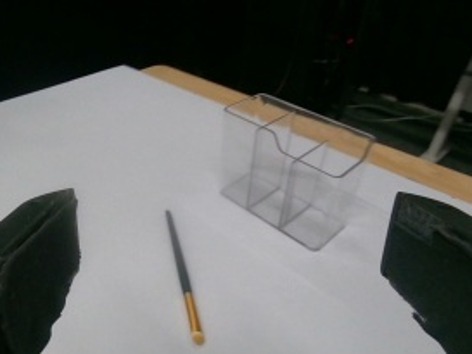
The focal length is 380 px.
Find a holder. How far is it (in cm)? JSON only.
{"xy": [294, 166], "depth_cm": 32.1}
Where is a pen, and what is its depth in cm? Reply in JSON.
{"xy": [182, 275], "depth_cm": 32.2}
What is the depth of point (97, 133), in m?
0.526
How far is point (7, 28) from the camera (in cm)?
100.4
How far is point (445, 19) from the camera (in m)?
1.726
